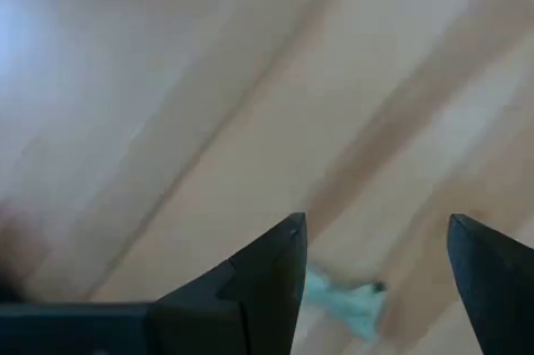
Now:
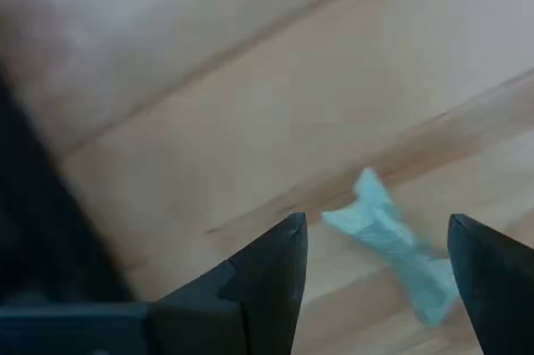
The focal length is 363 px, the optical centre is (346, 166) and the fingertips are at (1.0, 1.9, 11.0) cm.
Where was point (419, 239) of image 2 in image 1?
[332, 281]
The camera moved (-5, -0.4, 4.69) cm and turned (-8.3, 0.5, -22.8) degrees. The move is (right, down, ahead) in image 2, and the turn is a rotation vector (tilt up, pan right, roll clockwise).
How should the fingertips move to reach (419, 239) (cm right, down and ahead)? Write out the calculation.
In image 1: (332, 281)
Lens distortion: small
Without the rotation = (332, 281) rotated by (8.3, -0.5, 22.8) degrees = (297, 212)
Disparity in x = 297 - 419 = -122 px
Pixels from centre = 297 - 346 = -49 px
Depth = (focal length * move right - pixels from centre * move ahead) / disparity = (363 * (-5) - (-49) * 4.69) / (-122) = (-1815 - (-229.81)) / (-122) = -1585.19 / (-122) = 13.0 cm
Right of the camera = (x - centre x) * depth / focal length = (419 - 346) * 13.0 / 363 = 2.6 cm
Down from the camera = (y - centre y) * depth / focal length = (239 - 166) * 13.0 / 363 = 2.6 cm
Offset = (right, down, depth) - fingertips = (2.6, 2.6, 13.0) - (1.0, 1.9, 11.0) = (1.6, 0.7, 2.0) cm
If I closed now, would that point be between the fingertips? no
